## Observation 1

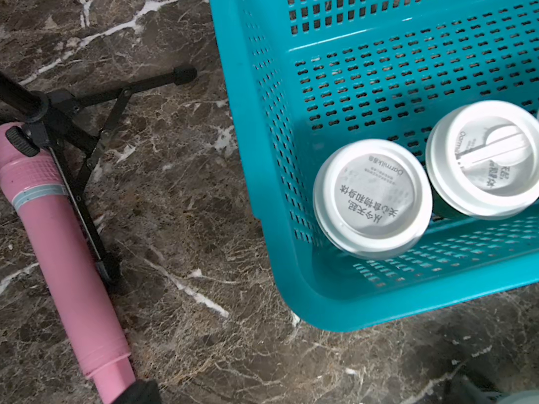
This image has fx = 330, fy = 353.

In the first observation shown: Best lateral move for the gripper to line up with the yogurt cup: right.
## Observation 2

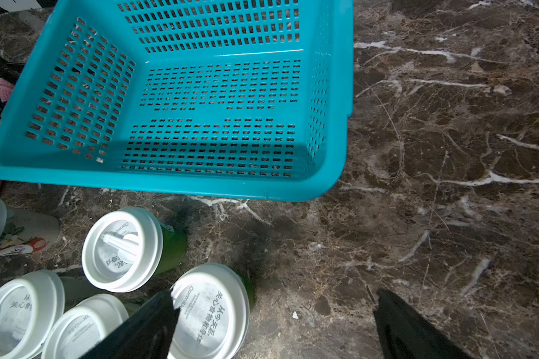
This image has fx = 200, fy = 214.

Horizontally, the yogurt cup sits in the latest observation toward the left.
